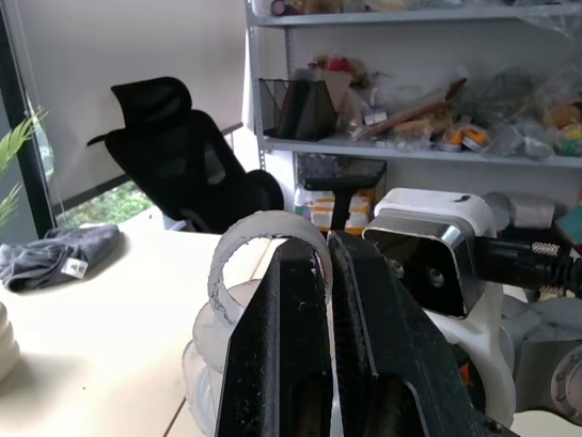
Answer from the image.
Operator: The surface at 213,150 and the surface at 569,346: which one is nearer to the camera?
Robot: surface at 569,346
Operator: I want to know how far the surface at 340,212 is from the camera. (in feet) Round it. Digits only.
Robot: 5
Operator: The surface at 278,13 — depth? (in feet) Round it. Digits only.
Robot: 5
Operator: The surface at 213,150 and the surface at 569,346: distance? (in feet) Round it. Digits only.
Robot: 4
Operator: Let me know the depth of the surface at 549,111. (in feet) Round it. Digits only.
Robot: 5
